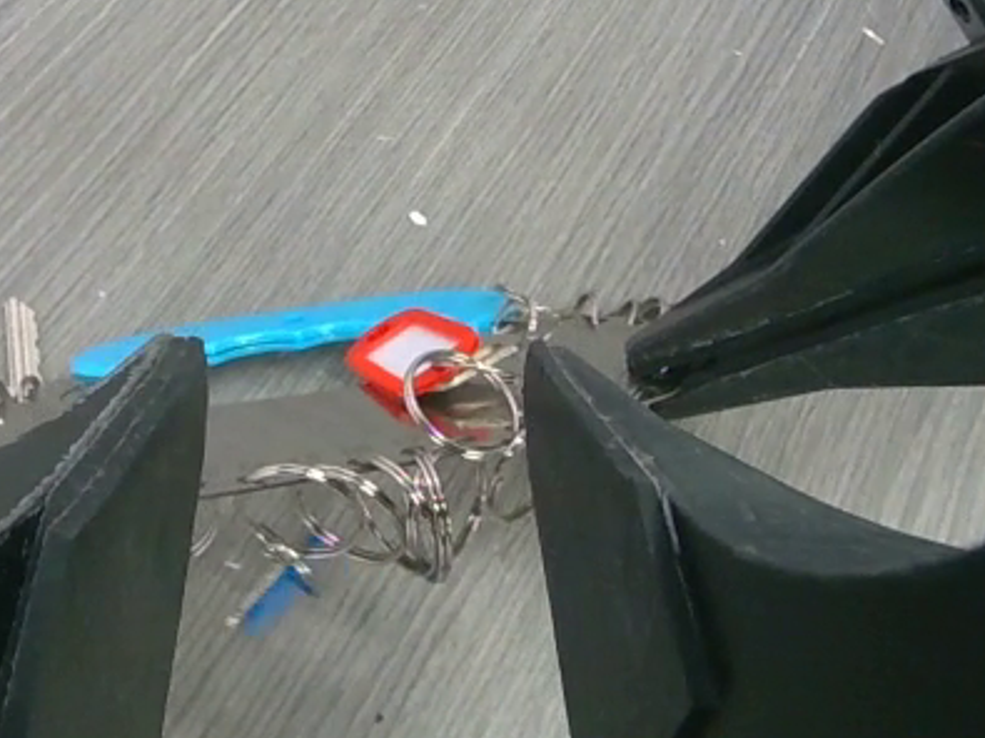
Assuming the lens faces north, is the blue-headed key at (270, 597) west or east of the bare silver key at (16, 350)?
east
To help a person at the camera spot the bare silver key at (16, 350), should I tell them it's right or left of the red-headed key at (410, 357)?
left
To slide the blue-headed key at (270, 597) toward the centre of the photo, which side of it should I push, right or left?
left
